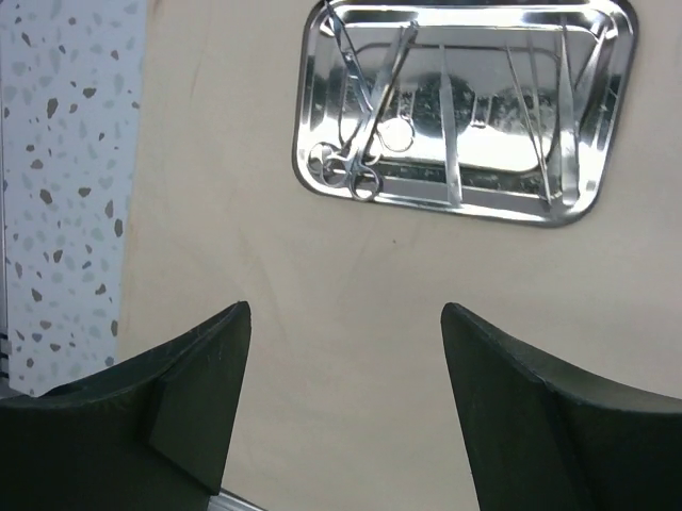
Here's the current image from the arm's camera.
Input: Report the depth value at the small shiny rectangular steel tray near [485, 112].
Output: 32.0 centimeters
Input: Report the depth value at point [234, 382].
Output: 12.9 centimeters
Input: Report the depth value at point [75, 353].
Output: 51.2 centimeters
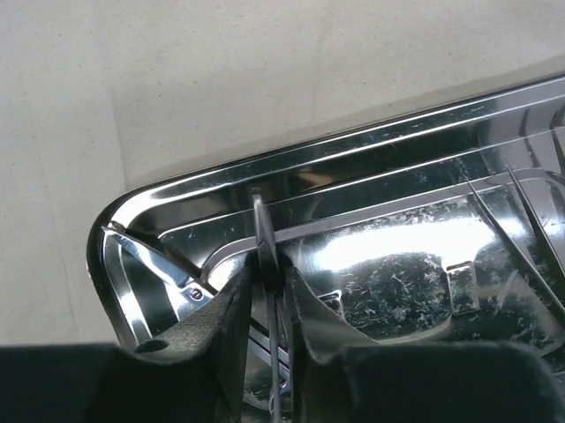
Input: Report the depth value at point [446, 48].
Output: 12.8 centimeters
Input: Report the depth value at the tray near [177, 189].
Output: 13.8 centimeters
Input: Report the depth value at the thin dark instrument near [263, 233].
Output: 14.3 centimeters
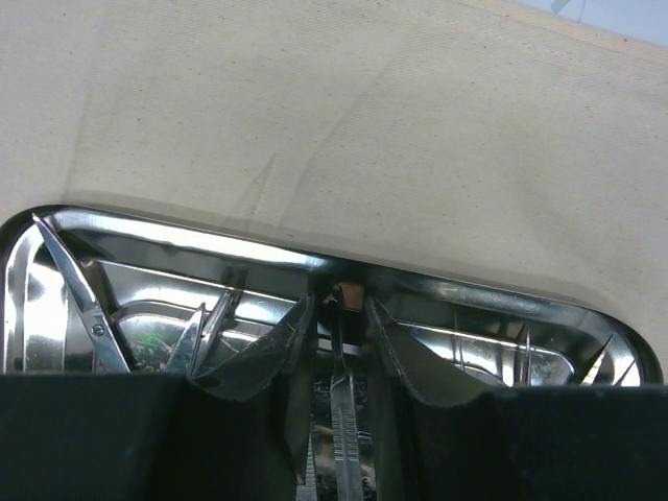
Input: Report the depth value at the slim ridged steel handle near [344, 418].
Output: 14.5 centimeters
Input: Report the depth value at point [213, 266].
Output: 14.7 centimeters
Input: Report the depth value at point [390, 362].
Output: 8.7 centimeters
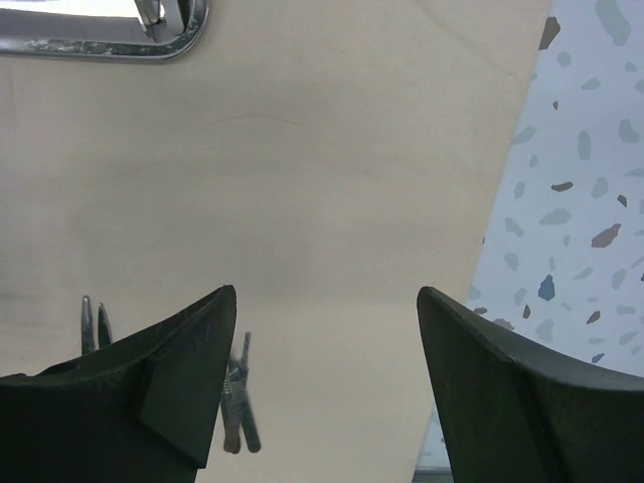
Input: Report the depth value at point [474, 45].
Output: 22.6 centimeters
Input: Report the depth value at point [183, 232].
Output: 26.8 centimeters
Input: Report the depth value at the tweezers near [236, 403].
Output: 32.7 centimeters
